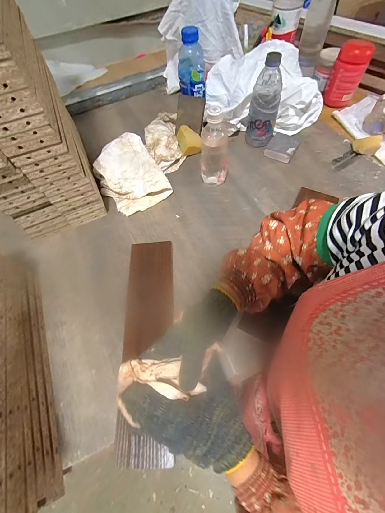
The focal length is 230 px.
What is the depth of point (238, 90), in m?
0.592
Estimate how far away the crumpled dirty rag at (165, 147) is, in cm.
63.5
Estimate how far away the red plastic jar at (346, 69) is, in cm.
67.9
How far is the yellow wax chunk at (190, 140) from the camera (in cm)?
59.7
